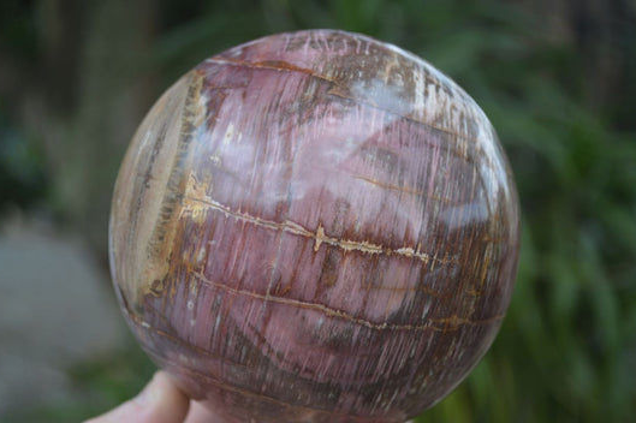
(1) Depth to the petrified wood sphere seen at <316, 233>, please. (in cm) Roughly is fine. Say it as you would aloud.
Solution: Twenty-seven centimetres
